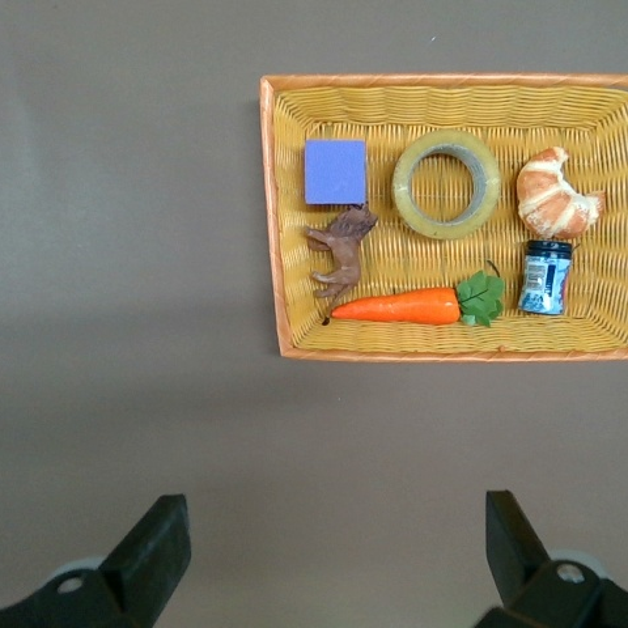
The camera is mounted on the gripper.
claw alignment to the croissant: right: 20 centimetres and up: 13 centimetres
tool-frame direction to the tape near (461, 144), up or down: up
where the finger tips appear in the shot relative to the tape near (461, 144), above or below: below
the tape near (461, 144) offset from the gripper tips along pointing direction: 37 centimetres
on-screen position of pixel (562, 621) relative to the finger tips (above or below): below
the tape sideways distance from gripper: right: 10 centimetres
